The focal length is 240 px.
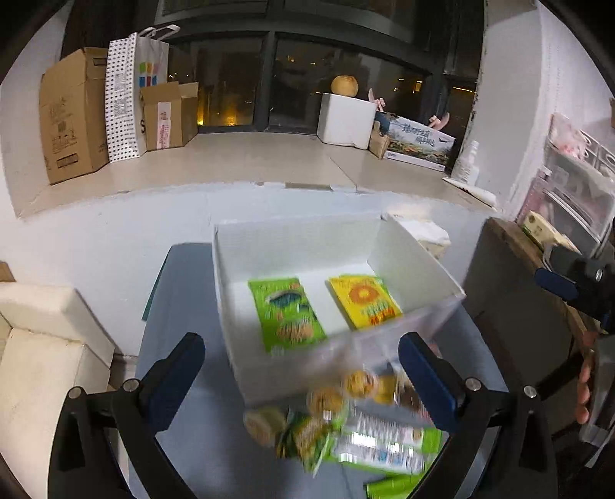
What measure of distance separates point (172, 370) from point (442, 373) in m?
0.100

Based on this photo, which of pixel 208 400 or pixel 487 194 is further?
pixel 487 194

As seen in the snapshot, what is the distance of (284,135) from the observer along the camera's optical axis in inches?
29.93

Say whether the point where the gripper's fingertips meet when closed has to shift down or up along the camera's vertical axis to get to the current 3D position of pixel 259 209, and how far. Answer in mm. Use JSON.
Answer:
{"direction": "up", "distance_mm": 140}

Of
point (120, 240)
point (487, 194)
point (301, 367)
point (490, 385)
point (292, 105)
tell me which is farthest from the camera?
point (292, 105)

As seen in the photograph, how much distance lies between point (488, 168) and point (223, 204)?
81.4 centimetres

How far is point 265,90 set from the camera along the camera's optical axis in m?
0.676

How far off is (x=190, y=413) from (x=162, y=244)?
0.345 metres

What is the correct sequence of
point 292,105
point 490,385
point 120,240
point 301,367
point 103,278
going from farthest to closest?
point 292,105 > point 103,278 > point 120,240 > point 490,385 > point 301,367

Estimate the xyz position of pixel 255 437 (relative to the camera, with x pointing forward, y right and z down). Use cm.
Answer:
(20.6, -5.3, 18.9)

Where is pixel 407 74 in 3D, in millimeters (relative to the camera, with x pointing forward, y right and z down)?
(688, 447, -820)

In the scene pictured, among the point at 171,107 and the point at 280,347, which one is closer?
the point at 280,347

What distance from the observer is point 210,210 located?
1.339 feet

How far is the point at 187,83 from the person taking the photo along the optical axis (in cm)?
58.4

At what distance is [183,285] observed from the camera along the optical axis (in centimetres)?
35.9

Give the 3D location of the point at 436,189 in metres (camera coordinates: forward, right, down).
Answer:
(0.545, 0.360, -0.205)

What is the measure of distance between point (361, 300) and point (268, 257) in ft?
0.517

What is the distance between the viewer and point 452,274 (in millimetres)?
688

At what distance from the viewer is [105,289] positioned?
0.469 meters

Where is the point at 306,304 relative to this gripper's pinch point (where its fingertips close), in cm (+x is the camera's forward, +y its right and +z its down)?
(21.5, 0.4, 2.2)

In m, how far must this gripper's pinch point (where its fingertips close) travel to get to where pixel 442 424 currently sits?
0.090

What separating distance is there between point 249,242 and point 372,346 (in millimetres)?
219

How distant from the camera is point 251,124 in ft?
2.549

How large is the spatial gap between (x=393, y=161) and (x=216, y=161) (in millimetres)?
553

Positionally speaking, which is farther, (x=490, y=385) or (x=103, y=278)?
(x=103, y=278)

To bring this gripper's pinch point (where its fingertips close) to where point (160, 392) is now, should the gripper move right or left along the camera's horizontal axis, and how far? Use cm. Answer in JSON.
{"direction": "left", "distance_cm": 4.9}

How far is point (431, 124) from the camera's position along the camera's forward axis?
0.675 metres
